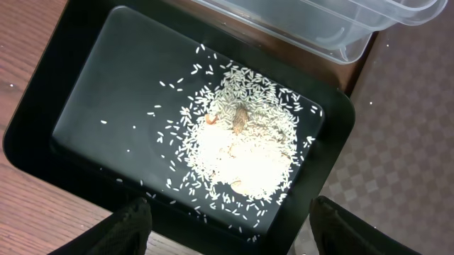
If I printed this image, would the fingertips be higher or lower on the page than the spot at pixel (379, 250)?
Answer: higher
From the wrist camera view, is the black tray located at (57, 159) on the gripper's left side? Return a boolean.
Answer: true
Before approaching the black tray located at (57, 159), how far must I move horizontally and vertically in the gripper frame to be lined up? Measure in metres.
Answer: 0.174m to the left / 0.060m down
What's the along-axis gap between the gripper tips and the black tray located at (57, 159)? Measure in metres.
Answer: about 0.124m
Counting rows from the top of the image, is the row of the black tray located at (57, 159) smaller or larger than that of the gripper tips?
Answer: smaller
